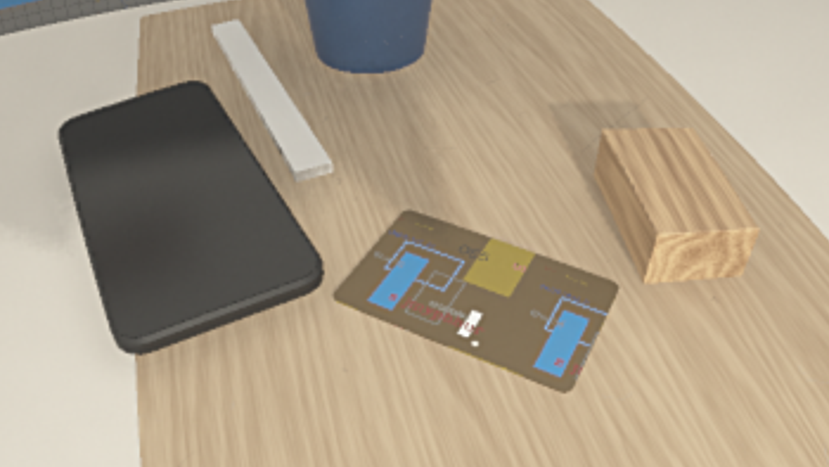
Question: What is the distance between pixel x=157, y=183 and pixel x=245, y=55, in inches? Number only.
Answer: 4

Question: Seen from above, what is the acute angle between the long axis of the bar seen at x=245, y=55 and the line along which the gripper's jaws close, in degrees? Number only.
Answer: 68

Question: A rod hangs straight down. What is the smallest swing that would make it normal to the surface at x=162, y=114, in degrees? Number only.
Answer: 0

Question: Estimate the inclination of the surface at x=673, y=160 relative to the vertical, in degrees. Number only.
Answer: 90

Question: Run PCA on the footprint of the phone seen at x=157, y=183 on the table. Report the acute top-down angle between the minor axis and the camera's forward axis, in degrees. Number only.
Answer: 61

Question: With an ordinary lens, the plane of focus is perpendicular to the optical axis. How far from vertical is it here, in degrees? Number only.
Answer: 41

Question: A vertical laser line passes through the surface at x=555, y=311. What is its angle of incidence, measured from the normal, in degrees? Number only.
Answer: 0

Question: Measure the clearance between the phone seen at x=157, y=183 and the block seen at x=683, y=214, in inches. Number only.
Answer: 4

